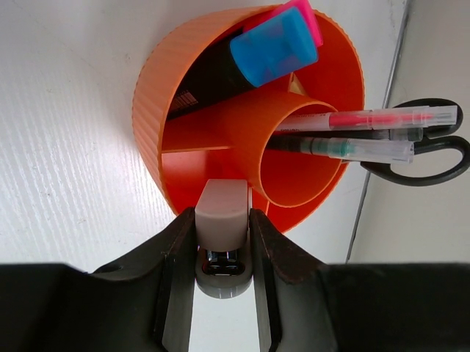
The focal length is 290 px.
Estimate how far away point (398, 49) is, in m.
0.34
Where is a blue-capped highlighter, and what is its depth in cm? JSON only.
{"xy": [245, 61], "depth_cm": 13.3}
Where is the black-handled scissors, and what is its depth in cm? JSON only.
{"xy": [436, 139], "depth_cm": 17.6}
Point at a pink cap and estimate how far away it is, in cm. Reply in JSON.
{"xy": [309, 20], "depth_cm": 12.9}
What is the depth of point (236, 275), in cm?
12.1
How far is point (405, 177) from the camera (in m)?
0.18
